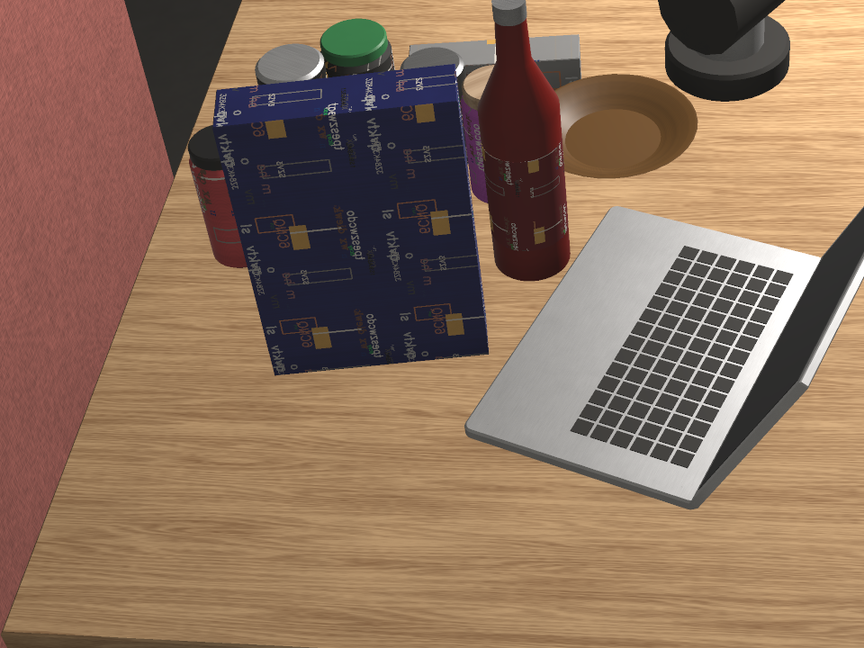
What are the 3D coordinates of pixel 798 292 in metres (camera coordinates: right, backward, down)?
(0.345, -1.588, -0.030)

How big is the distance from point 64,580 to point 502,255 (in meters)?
0.520

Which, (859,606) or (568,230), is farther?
(568,230)

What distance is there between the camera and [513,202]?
158.9 centimetres

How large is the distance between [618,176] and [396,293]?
316 mm

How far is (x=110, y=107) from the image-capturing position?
7.291 feet

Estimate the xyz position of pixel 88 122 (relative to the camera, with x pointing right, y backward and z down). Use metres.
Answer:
(-0.437, -2.149, -0.256)

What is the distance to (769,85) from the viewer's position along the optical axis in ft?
5.973

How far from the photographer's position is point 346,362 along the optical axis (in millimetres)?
1591

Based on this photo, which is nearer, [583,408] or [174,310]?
[583,408]

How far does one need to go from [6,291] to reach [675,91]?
0.781 meters

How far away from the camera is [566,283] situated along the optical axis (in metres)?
1.631

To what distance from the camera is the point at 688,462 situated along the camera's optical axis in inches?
57.18

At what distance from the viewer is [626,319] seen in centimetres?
158.7

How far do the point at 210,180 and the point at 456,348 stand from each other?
0.958 ft

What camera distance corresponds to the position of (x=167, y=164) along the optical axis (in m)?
2.453

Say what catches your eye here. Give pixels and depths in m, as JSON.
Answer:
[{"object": "laptop", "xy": [669, 354], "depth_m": 1.547}, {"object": "box", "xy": [355, 218], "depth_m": 1.468}]

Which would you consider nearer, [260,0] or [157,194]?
[260,0]
